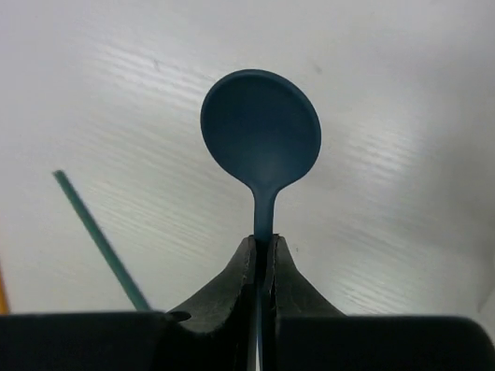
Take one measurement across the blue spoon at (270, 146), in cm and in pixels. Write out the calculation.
Real size ≈ 3.7 cm
Edge pixels: (225, 170), (318, 121)
Size in pixels = √((318 − 225)² + (170 − 121)²) = 105 px
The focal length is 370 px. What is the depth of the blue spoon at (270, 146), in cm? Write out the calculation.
Depth = focal length × real size / size in pixels = 370 × 3.7 / 105 = 13.0 cm
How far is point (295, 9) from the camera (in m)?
0.204
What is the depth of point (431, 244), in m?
0.220
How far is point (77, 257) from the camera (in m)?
0.236
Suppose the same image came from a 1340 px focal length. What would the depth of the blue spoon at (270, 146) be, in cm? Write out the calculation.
Depth = focal length × real size / size in pixels = 1340 × 3.7 / 105 = 47.2 cm
